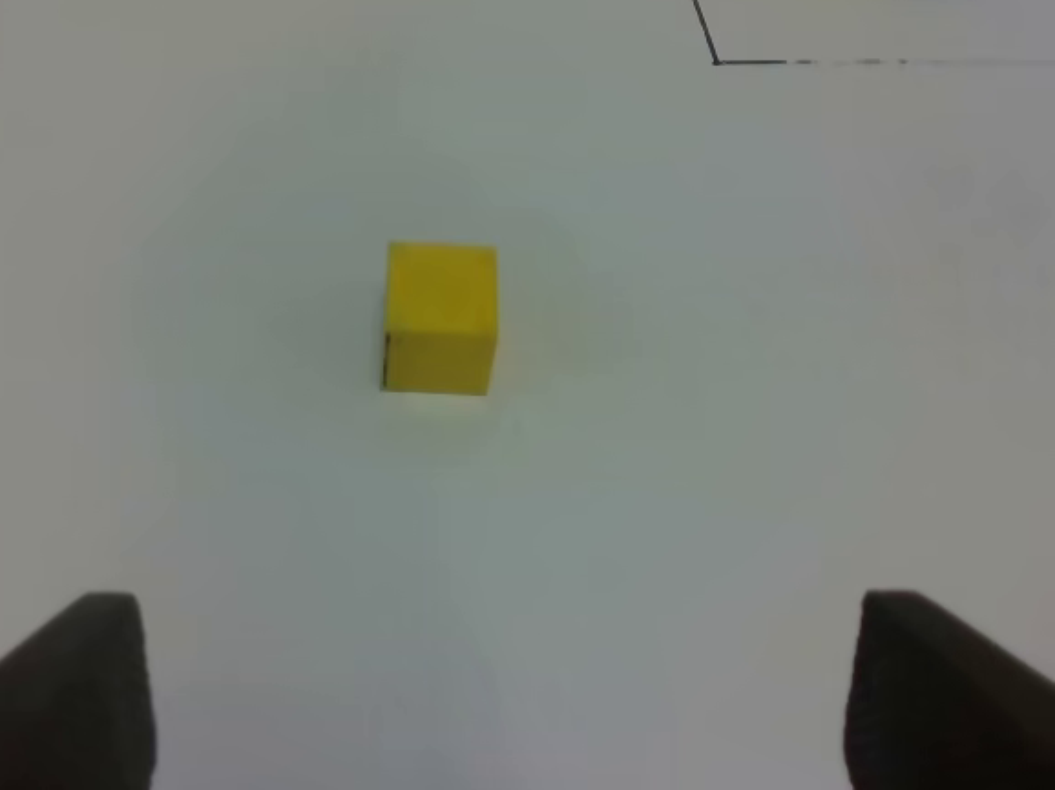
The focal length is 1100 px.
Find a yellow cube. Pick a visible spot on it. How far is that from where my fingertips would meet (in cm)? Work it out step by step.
Where the fingertips would meet: at (511, 628), depth ≈ 12.4 cm
Yellow cube: at (438, 318), depth ≈ 37.4 cm
Forward = object depth - fingertip depth = 37.4 - 12.4 = 25.0 cm
Right of the fingertips ≈ -1.8 cm
Down from the fingertips ≈ -4.4 cm
Straight-line distance = √(forward² + right² + down²) = √(25.0² + (-1.8)² + (-4.4)²) = 25.4 cm
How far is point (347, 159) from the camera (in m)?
0.469
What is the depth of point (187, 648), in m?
0.347
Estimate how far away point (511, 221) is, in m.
0.458
